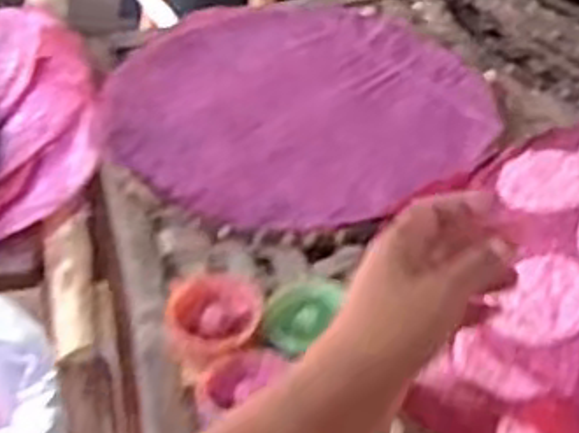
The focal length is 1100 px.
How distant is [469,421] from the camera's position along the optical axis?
2.359 feet

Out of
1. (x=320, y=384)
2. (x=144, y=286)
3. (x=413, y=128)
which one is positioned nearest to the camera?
(x=320, y=384)

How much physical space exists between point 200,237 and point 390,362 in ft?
1.376

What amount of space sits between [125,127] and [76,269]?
130 mm

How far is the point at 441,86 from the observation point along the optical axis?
1029 mm

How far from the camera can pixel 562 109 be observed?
100.0cm

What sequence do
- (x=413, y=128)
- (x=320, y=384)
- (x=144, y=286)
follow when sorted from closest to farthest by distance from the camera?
(x=320, y=384) → (x=144, y=286) → (x=413, y=128)

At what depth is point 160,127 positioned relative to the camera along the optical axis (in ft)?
3.157

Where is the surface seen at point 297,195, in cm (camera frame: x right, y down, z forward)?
(0.7, -1.7, 90.5)

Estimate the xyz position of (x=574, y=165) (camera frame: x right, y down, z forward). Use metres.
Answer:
(0.227, -0.040, 0.862)

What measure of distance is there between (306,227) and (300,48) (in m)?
0.281

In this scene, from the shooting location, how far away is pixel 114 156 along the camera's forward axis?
949mm

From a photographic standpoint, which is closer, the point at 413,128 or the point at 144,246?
the point at 144,246

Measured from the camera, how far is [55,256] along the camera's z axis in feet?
3.169

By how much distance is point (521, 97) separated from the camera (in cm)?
102.2

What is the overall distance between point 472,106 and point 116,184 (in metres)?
0.334

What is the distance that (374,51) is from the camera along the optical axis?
3.526ft

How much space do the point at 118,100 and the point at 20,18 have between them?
0.975 feet

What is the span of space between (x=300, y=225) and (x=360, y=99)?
208mm

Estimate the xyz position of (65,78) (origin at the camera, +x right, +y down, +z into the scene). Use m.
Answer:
(-0.221, -0.138, 1.105)

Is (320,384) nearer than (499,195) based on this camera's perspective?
Yes

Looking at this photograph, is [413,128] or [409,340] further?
[413,128]

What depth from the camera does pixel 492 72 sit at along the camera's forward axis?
3.447ft
